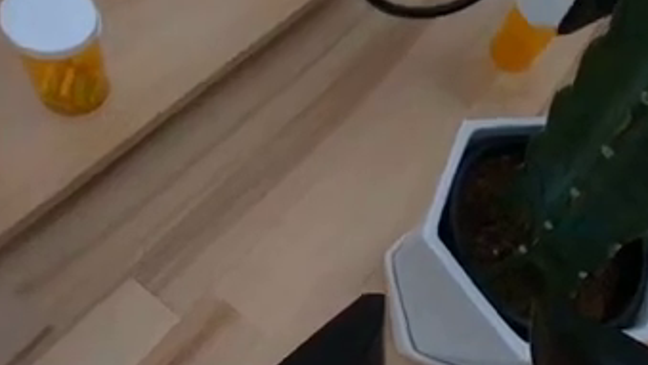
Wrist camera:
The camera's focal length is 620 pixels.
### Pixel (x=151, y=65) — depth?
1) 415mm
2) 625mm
1

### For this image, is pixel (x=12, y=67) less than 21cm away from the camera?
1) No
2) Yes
1

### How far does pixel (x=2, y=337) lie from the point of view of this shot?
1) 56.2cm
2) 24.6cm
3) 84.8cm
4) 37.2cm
4

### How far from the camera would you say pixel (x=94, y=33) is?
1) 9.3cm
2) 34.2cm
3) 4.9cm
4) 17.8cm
2

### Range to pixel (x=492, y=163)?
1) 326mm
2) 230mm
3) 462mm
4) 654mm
1

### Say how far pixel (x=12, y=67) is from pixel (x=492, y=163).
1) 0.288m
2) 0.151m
1

